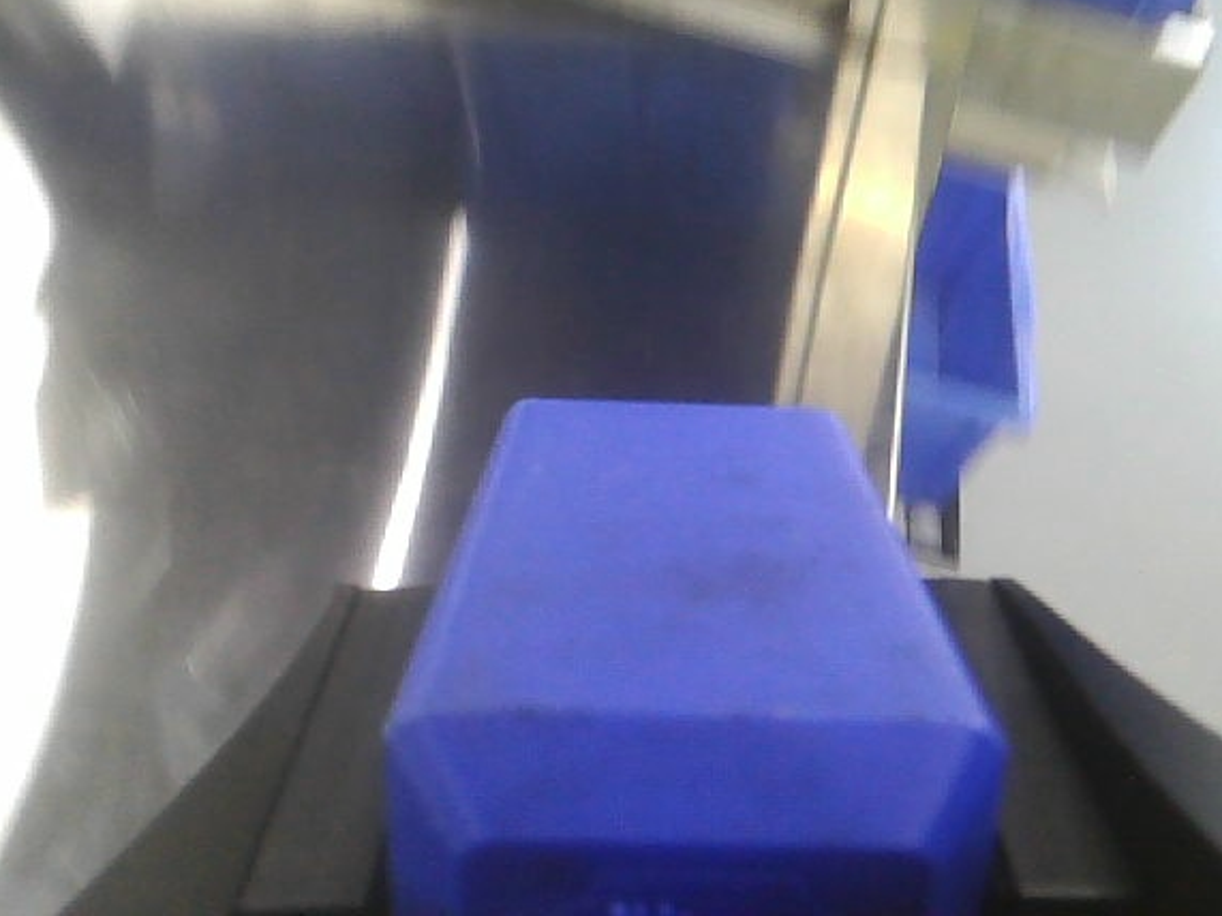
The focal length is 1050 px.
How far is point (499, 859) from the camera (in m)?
0.063
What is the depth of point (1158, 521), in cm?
132.8
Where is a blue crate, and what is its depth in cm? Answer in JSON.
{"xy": [688, 696], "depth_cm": 6.9}
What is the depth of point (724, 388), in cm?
39.0
